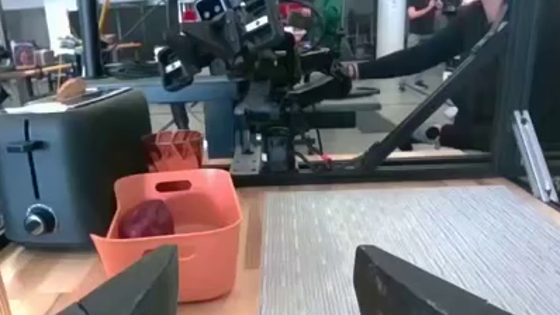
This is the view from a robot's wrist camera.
> The spot at pixel (335,79) is how far from the camera in millimeters? Digits only.
900
> Find the depth of the spot at pixel (324,189). [millimeters] Digits only.
724
> Judge whether the spot at pixel (100,72) lies more than 2000 millimeters away from the camera. Reply YES or NO.
NO
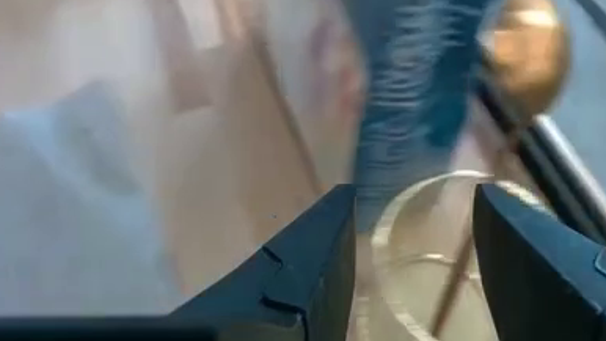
> The spot at pixel (371,216) is how far from the camera in millimeters? Digits only.
286
> Find the depth of the spot at pixel (397,142). [millimeters] Digits only.
223
> Judge whether the spot at pixel (295,197) lies more than 820 millimeters away from the camera. Reply YES or NO.
NO
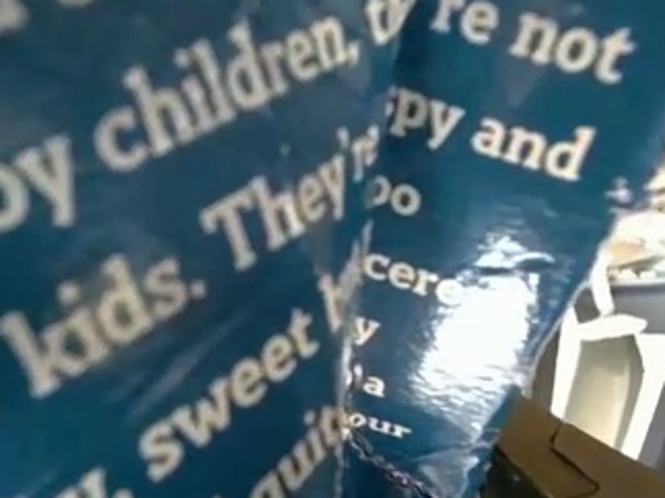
> The spot at pixel (392,416) is how far from the camera in millimeters? Digits only.
78
> Find the depth of the spot at pixel (443,354). [millimeters] Digits only.
73
> Judge whether the spot at pixel (491,490) lies more than 51 millimeters away from the camera. Reply YES or NO.
YES
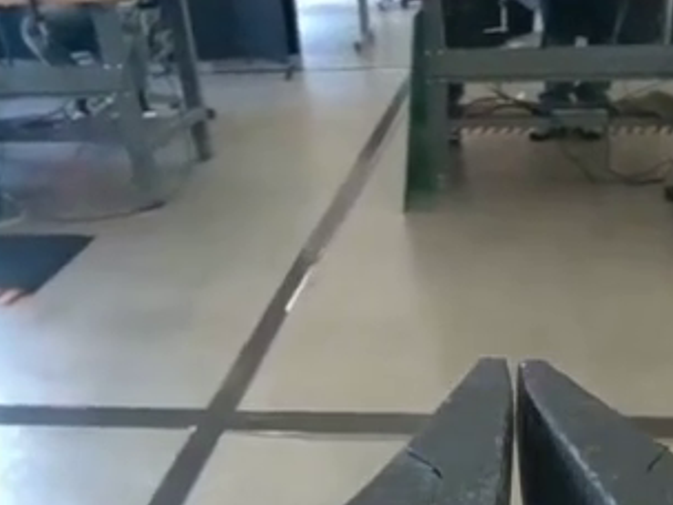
> The spot at pixel (570,191) is how far from the camera in millimeters? Digits only.
2646
> Find the depth of the spot at pixel (291,306). [millimeters] Digits only.
2150
> Judge whether the spot at pixel (209,7) lies more than 3000 millimeters away from the camera. Reply YES or NO.
YES
